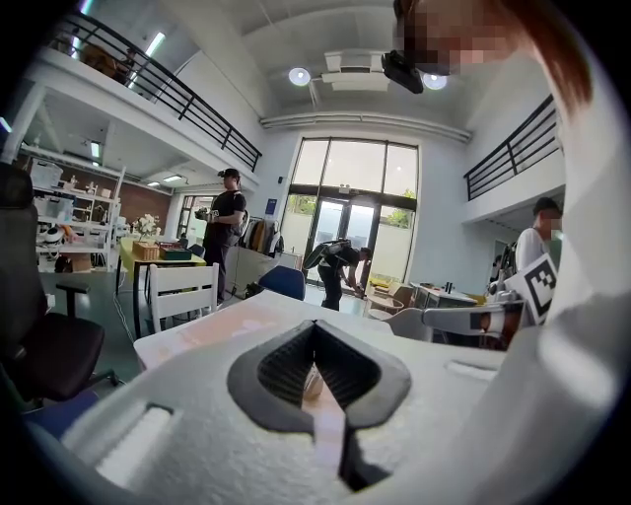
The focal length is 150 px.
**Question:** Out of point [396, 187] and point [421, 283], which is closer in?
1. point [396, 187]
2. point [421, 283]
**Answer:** 2.

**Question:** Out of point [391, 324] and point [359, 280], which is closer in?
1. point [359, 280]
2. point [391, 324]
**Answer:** 2.

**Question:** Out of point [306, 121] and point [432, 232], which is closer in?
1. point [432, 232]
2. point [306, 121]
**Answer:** 1.

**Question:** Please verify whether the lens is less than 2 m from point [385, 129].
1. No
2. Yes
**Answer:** 1.

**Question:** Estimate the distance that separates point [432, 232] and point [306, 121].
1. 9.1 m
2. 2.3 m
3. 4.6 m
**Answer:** 3.

